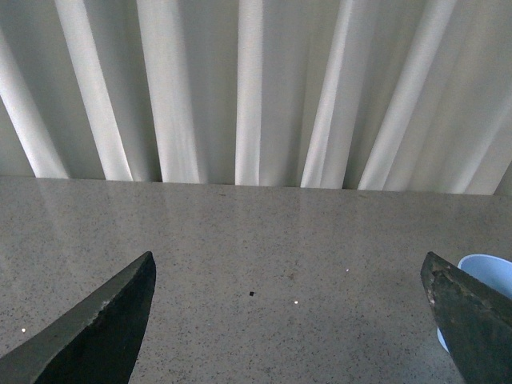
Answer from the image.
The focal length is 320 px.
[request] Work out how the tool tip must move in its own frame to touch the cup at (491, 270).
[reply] Right: 9.9 in, then down: 6.9 in, then forward: 7.2 in.
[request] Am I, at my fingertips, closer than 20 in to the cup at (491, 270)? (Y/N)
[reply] Y.
